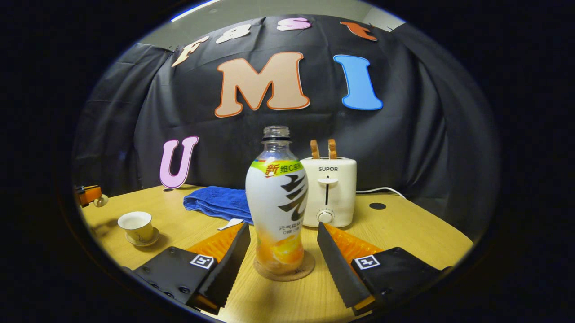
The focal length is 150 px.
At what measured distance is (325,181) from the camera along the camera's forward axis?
0.256m

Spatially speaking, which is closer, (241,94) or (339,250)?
(339,250)

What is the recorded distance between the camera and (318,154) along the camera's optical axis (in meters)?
0.371

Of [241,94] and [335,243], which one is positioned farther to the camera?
[241,94]

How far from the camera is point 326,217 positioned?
0.265 metres

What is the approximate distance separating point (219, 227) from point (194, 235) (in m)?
0.067

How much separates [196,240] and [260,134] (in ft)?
1.460

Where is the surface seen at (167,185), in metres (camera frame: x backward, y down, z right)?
(-0.561, 0.122, -0.624)

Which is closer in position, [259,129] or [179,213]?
[179,213]

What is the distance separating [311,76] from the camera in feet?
1.488

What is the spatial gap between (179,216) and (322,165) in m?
0.413

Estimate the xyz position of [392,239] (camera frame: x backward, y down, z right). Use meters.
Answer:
(-0.197, 0.171, 0.213)

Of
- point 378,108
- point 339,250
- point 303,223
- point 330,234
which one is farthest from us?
point 378,108

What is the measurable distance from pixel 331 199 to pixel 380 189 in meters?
0.349

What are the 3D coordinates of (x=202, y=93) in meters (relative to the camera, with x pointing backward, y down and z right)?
(-0.513, -0.377, -0.395)

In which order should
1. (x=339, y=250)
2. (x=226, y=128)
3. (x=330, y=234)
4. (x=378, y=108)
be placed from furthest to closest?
(x=226, y=128)
(x=378, y=108)
(x=330, y=234)
(x=339, y=250)

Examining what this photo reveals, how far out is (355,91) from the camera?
43.6 cm

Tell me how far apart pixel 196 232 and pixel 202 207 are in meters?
0.123

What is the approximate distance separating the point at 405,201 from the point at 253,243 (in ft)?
1.670

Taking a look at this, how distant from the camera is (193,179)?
0.614 metres

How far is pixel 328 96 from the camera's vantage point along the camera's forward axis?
1.513 feet

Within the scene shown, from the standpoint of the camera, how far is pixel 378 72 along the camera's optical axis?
394mm

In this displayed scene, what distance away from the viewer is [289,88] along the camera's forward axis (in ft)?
1.550
